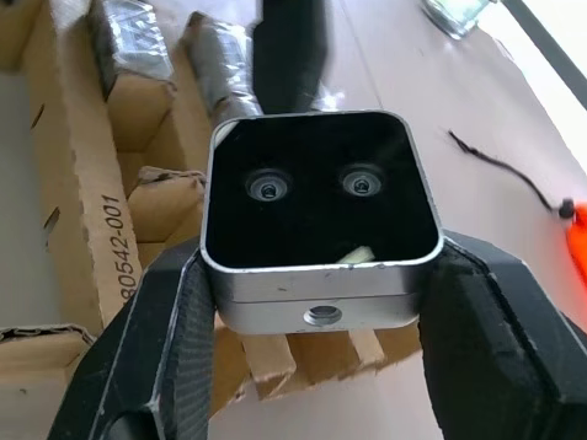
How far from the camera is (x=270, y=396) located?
0.19 meters

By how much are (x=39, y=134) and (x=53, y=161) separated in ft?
0.07

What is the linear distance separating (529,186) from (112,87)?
1.407 ft

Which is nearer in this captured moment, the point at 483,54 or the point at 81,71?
the point at 81,71

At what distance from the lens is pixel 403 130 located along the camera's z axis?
4.17 inches

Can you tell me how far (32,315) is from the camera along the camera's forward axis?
0.504 feet

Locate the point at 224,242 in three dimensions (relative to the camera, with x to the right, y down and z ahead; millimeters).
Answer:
(-12, 4, 87)

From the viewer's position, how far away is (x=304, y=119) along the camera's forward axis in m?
0.11

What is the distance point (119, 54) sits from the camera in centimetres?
17.9

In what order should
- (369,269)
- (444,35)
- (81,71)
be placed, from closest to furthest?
(369,269) < (81,71) < (444,35)

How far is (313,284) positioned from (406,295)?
0.060ft

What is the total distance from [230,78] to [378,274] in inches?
6.00

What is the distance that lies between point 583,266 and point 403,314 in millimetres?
393

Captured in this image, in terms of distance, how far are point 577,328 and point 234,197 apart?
6.1 centimetres

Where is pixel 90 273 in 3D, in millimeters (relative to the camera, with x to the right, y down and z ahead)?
(-59, 15, 137)

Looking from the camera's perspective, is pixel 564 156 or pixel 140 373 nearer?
pixel 140 373

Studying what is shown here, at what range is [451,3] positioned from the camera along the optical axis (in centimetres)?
59.4

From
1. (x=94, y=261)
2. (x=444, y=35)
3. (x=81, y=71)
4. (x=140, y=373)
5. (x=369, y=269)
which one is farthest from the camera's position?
(x=444, y=35)

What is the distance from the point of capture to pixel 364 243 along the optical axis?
0.09m

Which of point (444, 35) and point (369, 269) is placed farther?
point (444, 35)

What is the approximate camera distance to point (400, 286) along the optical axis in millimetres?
89

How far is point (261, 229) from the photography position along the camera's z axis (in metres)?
0.09

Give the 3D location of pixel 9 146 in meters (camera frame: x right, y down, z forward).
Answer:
(-0.112, -0.029, 0.184)
